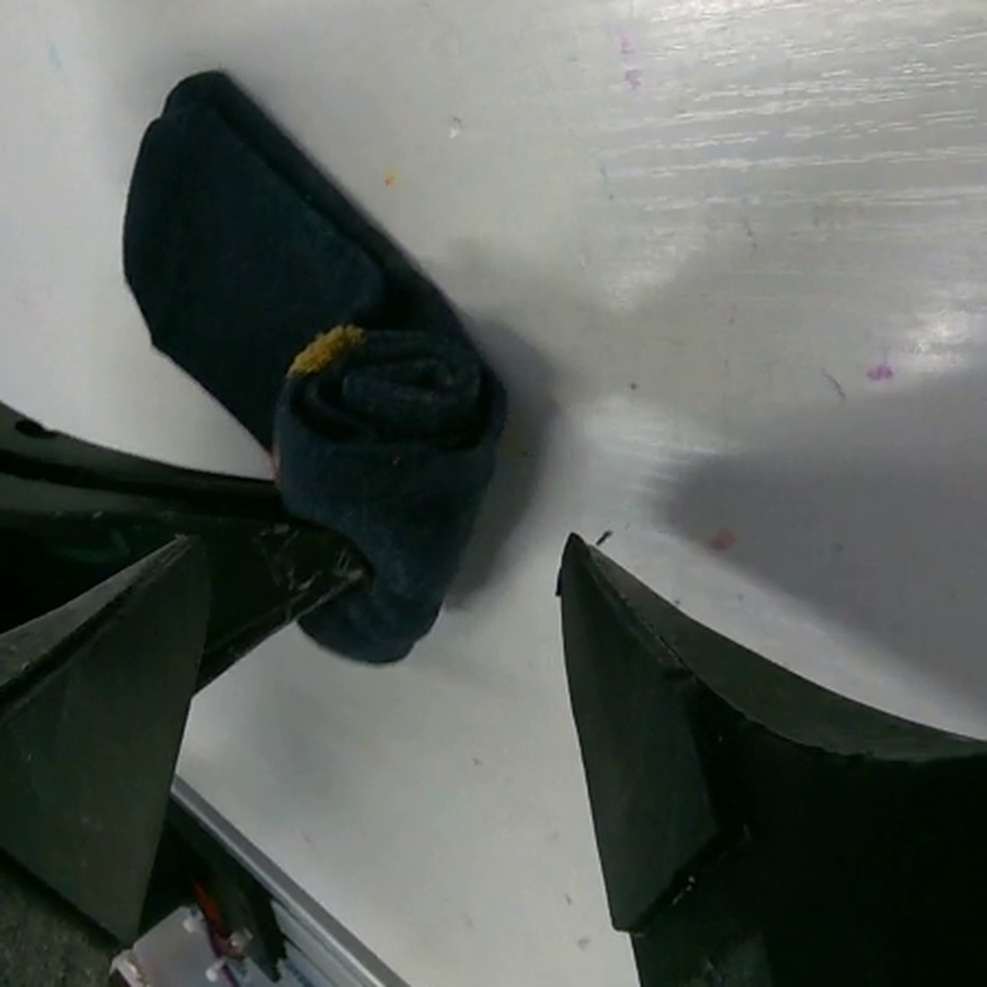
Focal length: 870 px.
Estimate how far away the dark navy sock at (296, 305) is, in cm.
20.1
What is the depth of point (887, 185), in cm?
10.7
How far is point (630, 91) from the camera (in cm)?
12.6
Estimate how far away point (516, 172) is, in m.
0.147
